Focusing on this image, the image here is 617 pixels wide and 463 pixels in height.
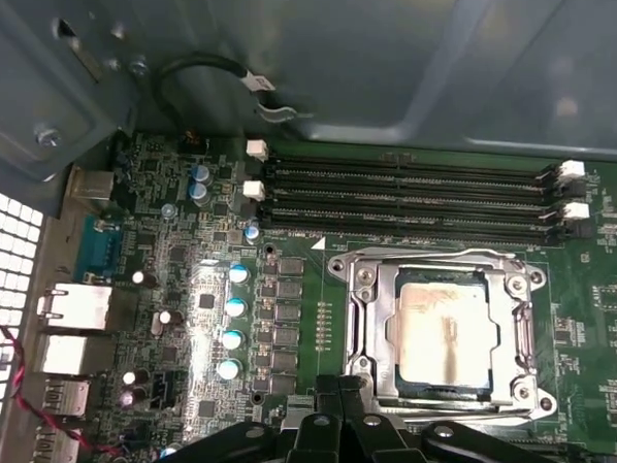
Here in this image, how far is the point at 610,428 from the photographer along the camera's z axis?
0.576 feet

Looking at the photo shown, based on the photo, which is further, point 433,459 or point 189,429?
point 189,429

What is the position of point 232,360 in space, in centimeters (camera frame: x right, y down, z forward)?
(-3.3, 5.5, 17.5)

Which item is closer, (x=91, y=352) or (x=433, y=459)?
(x=433, y=459)

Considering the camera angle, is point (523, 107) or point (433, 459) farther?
point (523, 107)

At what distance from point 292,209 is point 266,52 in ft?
0.237

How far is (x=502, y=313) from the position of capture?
180 millimetres

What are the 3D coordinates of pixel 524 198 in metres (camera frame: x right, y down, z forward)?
(0.105, -0.016, 0.198)

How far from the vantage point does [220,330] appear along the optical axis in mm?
183

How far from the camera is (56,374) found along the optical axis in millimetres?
161

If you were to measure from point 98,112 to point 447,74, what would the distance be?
0.420 feet

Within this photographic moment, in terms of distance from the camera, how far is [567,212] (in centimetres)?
18.3

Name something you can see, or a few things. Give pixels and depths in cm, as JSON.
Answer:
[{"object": "cpu cover", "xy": [371, 316], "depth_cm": 18.0}]

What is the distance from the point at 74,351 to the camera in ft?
0.503

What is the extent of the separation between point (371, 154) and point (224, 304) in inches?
4.00

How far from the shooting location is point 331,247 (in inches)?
7.60

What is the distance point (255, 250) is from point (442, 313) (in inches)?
3.50

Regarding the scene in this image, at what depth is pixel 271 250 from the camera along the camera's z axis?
0.192 metres
